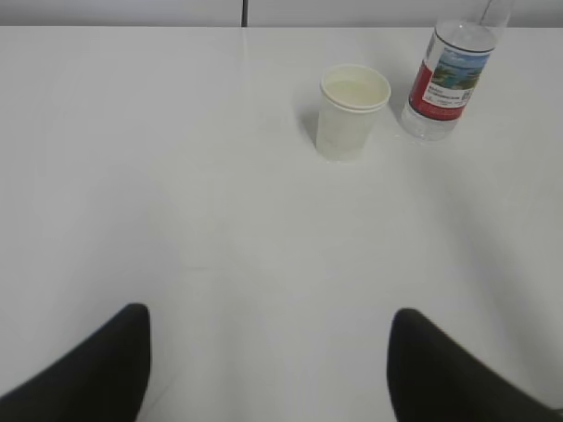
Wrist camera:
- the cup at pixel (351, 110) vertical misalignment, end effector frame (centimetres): up 0.1
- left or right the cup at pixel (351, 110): right
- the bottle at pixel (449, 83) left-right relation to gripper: right
